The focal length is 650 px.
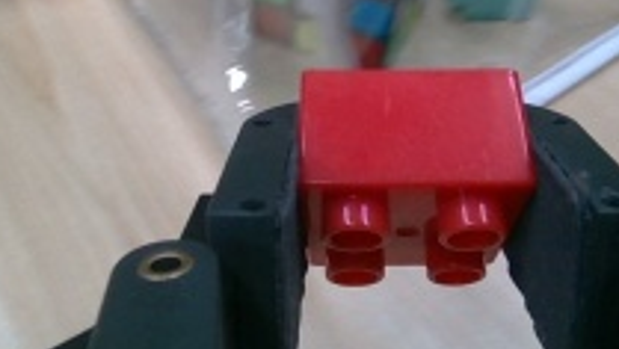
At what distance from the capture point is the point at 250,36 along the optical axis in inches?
9.88

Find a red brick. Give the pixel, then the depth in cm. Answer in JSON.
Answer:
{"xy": [413, 152], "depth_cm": 7.9}

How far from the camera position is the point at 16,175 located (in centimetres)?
21.2

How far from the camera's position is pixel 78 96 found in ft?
0.761

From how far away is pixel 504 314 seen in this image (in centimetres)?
19.0

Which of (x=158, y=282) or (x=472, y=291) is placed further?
(x=472, y=291)

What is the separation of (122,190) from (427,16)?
0.139 meters

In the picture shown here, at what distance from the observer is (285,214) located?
2.73 inches

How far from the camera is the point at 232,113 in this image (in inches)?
9.02

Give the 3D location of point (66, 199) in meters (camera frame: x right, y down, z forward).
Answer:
(-0.075, 0.007, 0.208)

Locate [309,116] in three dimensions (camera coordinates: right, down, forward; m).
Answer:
(0.000, -0.008, 0.083)

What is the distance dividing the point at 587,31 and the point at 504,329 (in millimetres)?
140

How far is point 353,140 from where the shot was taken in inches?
3.17

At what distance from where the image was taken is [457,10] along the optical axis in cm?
26.2

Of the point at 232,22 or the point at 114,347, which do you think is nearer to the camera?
the point at 114,347

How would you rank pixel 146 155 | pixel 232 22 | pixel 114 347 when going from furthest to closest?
1. pixel 232 22
2. pixel 146 155
3. pixel 114 347

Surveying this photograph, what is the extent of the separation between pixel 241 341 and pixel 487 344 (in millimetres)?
129

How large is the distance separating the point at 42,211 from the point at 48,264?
19mm
